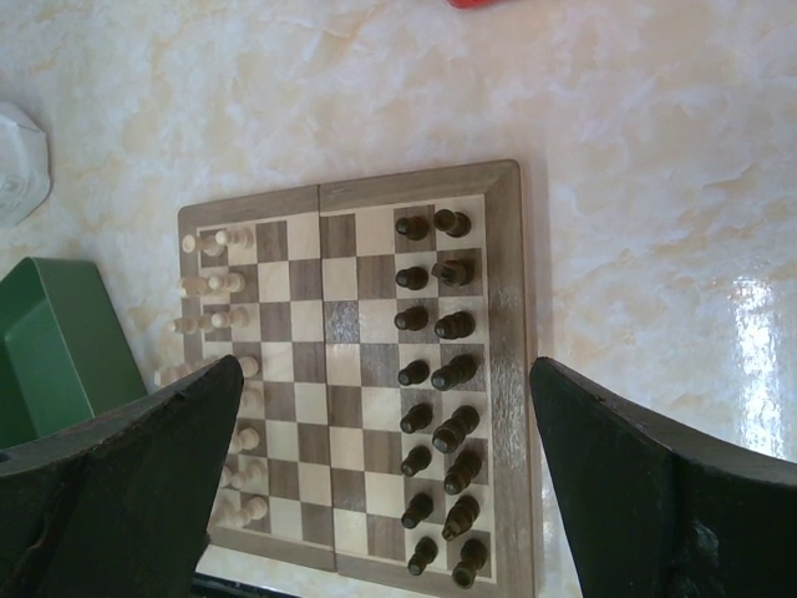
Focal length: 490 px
required lateral move for the dark brown pawn at 421,505	Right
TCP lateral offset to the board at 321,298	Left by 2.0 inches
the dark brown pawn at 421,505 z distance from camera	12.8 inches
the board forward distance from tips along the tool axis	6.0 inches
